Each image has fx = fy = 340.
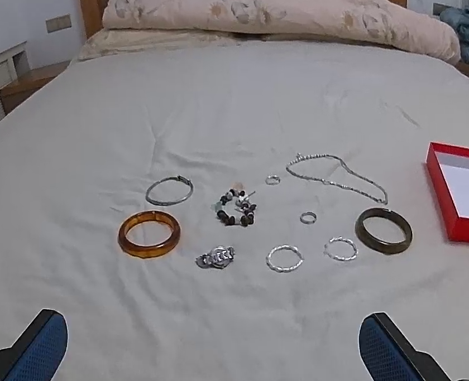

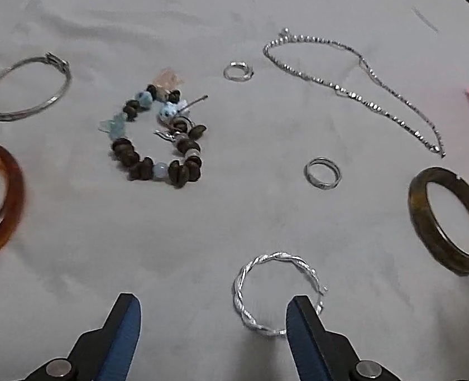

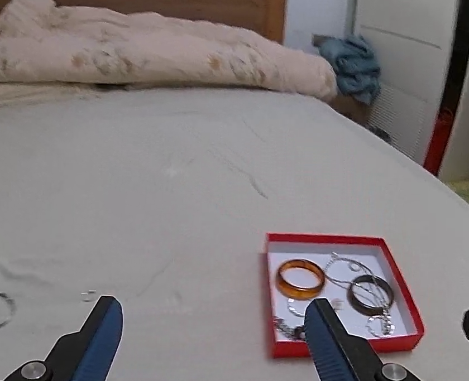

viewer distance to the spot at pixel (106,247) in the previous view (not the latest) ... 142 mm
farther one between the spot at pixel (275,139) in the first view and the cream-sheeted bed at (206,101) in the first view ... The cream-sheeted bed at (206,101) in the first view
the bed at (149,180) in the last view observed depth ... 726 mm
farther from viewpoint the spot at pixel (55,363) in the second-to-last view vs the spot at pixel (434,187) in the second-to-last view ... The spot at pixel (434,187) in the second-to-last view
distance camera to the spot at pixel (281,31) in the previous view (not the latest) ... 287 mm
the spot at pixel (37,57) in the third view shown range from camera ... 1176 mm
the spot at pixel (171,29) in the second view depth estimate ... 256 mm
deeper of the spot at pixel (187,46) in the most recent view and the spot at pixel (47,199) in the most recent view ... The spot at pixel (187,46) in the most recent view
